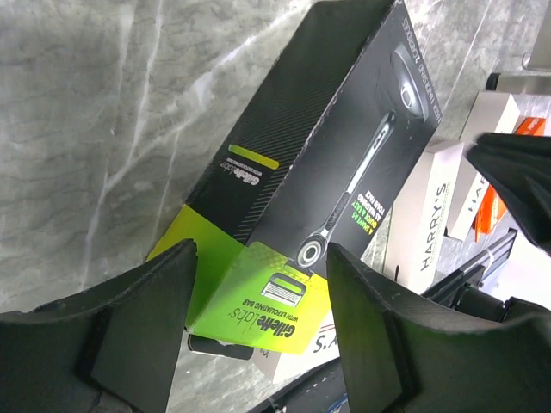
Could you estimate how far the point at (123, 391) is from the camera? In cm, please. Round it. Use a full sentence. From the viewpoint of this photo, the point at (123, 391) is 8 cm away.
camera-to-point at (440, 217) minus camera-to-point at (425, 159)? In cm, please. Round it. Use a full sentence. Taking the point at (425, 159) as the reference, the point at (440, 217) is farther away by 4 cm.
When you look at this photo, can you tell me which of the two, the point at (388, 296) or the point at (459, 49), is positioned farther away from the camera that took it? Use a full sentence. In this photo, of the point at (388, 296) and the point at (459, 49), the more distant one is the point at (459, 49).
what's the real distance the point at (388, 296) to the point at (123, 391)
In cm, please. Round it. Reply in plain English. Straight-line distance, the point at (388, 296) to the point at (123, 391): 7 cm.
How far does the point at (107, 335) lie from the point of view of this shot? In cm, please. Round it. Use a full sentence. The estimated depth of the point at (107, 335) from the camera is 7 cm.
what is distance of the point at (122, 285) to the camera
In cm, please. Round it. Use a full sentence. Seen from the camera, the point at (122, 285) lies at a depth of 9 cm.
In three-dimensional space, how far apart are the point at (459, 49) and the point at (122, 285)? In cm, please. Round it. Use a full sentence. From the point at (459, 49) to the point at (122, 285) it is 36 cm.
